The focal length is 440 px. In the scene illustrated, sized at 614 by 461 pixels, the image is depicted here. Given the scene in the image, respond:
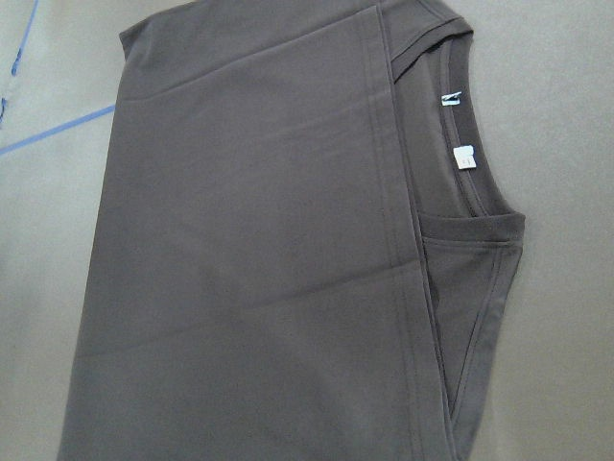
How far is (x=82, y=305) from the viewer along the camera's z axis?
426 mm

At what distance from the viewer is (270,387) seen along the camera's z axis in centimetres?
31.6

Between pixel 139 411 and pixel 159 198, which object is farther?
pixel 159 198

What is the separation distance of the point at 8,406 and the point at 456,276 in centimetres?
42.0

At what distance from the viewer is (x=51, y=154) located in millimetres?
546

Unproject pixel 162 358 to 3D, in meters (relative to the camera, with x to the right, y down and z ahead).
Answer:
(-0.119, 0.106, 0.363)

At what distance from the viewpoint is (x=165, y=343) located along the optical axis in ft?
1.205

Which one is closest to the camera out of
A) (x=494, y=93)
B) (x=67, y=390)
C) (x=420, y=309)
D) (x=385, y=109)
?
(x=420, y=309)

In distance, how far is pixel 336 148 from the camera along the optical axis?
373 mm

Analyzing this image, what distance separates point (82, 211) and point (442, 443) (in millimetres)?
417

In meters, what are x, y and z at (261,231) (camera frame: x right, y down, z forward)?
(-0.039, 0.002, 0.372)

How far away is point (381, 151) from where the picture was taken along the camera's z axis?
13.90 inches

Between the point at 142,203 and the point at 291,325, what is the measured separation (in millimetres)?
215

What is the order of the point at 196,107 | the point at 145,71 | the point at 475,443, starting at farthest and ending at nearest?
the point at 145,71 > the point at 196,107 > the point at 475,443

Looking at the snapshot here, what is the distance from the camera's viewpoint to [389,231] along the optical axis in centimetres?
32.4

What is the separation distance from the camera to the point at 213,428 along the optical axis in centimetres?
32.1

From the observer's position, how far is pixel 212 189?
412mm

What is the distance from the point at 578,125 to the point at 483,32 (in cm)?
11.5

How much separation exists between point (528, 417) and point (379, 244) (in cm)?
14.0

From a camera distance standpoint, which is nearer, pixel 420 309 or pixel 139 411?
pixel 420 309

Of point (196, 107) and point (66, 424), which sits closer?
point (66, 424)

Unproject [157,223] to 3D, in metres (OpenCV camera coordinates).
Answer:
(-0.144, -0.005, 0.425)

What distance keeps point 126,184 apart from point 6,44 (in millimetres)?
478
